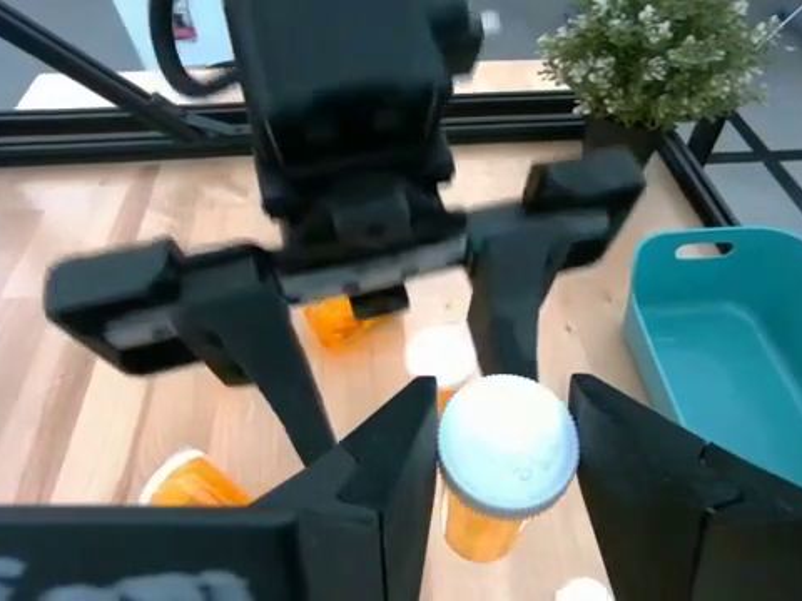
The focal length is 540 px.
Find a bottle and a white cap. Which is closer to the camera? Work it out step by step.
Bottle: at (187, 483), depth ≈ 31.0 cm
White cap: at (507, 428), depth ≈ 9.7 cm
Comparison: 9.7 < 31.0
Closer to the camera: white cap
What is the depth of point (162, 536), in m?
0.035
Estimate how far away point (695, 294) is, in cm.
44.4
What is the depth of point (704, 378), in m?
0.412
